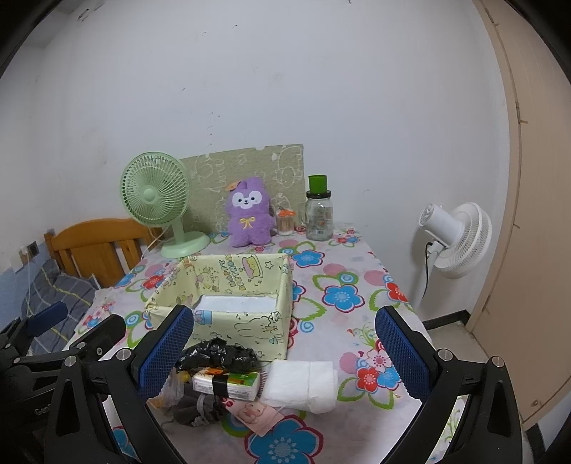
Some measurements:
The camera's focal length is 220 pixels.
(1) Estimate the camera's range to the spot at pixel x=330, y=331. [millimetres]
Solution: Approximately 322mm
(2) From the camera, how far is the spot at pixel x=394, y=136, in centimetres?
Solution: Approximately 62.8cm
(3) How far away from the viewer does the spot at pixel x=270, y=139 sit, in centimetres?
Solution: Approximately 64.4cm
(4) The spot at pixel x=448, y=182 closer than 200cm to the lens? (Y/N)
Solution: Y
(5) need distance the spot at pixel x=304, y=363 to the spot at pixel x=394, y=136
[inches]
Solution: Approximately 29.2in
